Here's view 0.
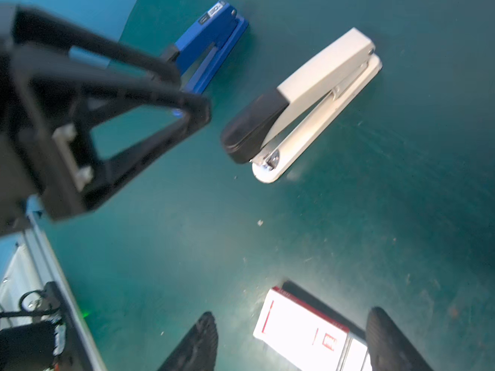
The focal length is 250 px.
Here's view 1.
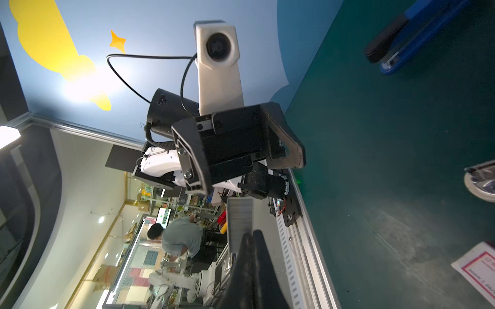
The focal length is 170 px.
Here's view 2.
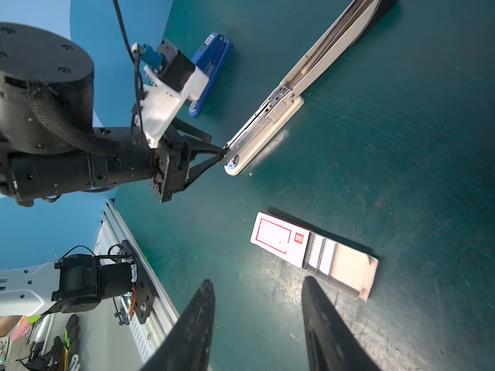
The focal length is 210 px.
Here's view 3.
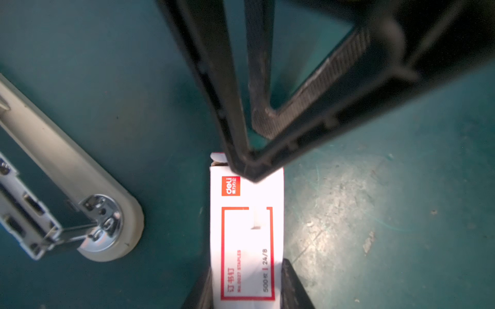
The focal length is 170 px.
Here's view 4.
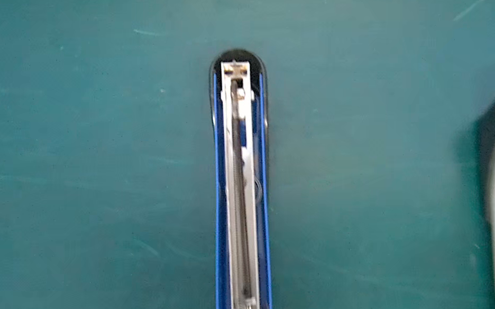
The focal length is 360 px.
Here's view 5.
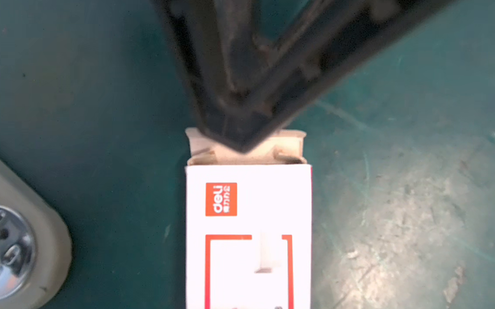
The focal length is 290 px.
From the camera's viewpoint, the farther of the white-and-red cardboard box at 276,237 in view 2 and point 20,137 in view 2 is the white-and-red cardboard box at 276,237 in view 2.
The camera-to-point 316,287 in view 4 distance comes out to 7 inches.
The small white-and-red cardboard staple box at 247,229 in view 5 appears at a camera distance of 3 inches.
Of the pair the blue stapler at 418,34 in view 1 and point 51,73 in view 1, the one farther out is point 51,73 in view 1.
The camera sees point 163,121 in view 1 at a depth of 9 inches.
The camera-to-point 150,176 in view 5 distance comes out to 4 inches.
